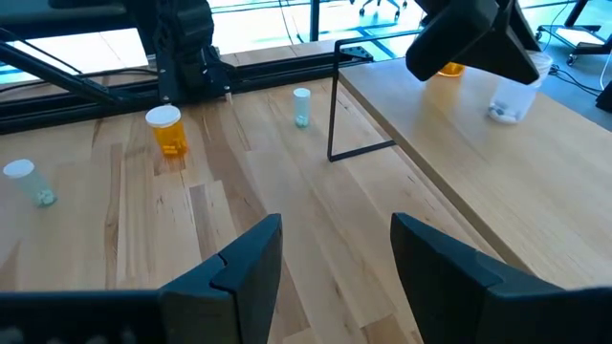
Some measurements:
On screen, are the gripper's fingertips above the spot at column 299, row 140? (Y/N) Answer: N
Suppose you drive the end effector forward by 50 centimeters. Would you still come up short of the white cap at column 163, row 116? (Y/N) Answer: N
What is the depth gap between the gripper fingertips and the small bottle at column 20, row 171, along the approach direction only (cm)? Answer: 23.7 centimeters
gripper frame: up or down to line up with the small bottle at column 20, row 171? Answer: down
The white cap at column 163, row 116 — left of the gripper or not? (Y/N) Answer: Y
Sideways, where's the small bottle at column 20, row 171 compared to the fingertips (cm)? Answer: left 35.1 centimeters
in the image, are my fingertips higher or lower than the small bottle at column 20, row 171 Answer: lower
